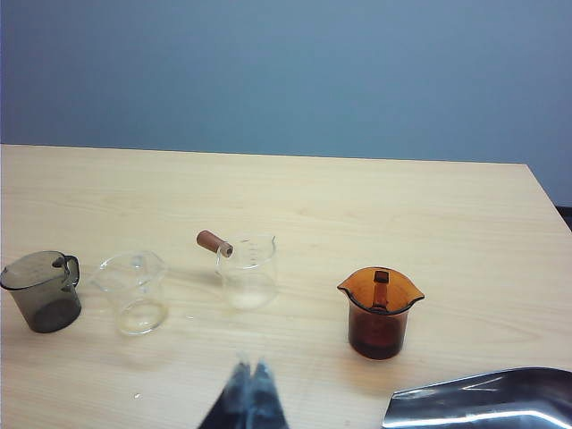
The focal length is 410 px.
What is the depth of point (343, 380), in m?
0.35
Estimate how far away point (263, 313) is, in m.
0.41
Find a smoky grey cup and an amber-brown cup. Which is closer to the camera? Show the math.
Smoky grey cup: pixel (40, 290), depth: about 37.8 cm
Amber-brown cup: pixel (380, 311), depth: about 33.1 cm
Compare the depths: 33.1 < 37.8
Answer: amber-brown cup
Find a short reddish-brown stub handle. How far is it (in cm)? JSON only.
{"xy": [215, 244], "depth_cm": 44.1}
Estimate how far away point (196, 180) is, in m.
0.68
